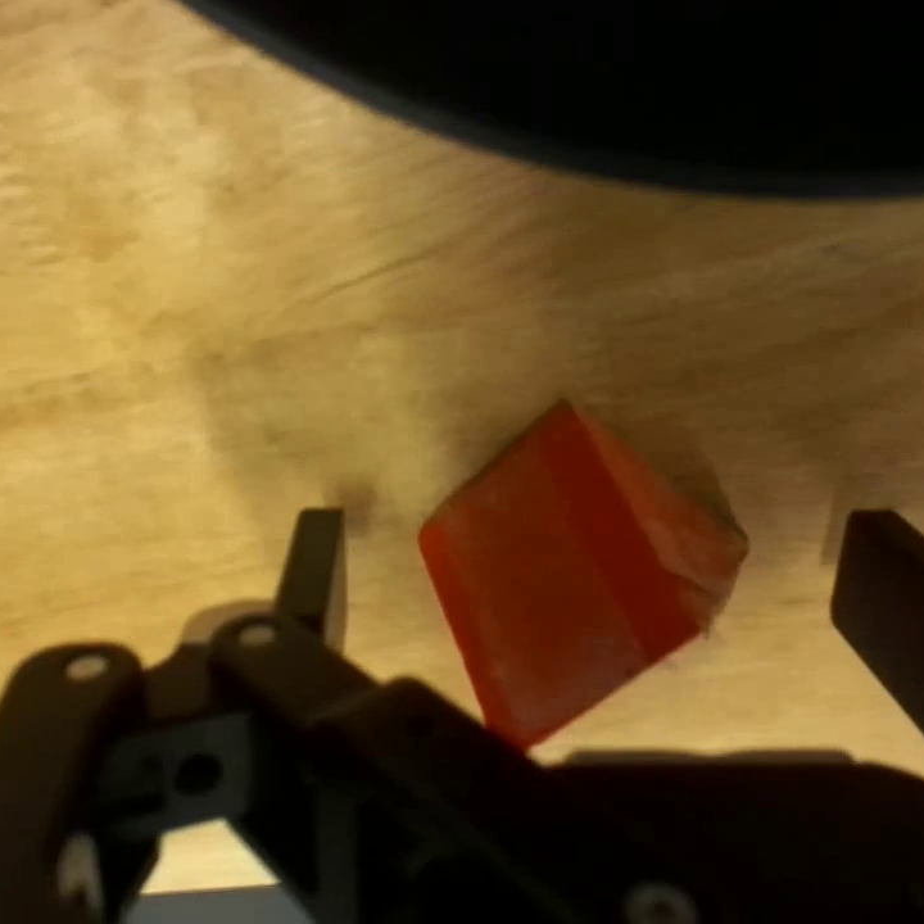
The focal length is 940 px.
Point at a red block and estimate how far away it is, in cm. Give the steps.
Location: (579, 562)
Edges: (455, 637), (671, 489)
Apparent size = √((671 - 455)² + (637 - 489)²) = 262 px
Physical size ≈ 4.3 cm
Distance = focal length × physical size / apparent size = 940 × 4.3 / 262 = 15.4 cm
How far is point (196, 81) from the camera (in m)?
0.133
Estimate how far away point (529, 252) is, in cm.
14.2
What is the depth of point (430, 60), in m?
0.071
